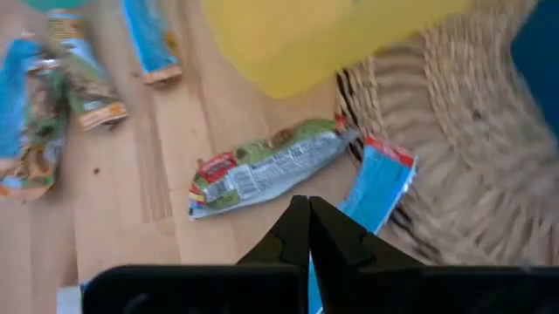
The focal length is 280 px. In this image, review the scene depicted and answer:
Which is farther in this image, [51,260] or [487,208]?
[51,260]

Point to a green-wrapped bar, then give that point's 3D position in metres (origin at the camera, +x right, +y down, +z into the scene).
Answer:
(265, 166), at (-0.011, 0.005, 0.200)

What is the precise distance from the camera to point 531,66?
0.17 m

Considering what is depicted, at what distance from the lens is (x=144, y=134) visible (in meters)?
0.25

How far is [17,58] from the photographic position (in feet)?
0.88

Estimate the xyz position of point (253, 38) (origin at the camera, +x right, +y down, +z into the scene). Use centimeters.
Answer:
(-2.3, -10.3, 24.2)

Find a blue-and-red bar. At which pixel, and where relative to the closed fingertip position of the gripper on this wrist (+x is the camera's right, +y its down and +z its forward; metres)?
(374,189), offset (0.045, 0.000, 0.059)

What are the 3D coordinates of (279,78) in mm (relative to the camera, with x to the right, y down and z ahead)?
(-1, -64, 225)

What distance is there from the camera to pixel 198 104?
241 mm

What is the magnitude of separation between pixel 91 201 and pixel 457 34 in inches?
12.59

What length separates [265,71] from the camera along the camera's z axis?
23.0cm

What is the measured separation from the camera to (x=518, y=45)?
0.18m

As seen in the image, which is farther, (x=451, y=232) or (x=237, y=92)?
(x=237, y=92)

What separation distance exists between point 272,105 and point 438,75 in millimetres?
123

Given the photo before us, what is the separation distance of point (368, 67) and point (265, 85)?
8.0 cm

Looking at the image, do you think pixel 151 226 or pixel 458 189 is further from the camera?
pixel 151 226

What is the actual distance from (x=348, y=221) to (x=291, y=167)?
0.390ft

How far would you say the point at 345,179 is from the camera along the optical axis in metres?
0.20

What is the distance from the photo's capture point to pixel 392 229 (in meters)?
0.19
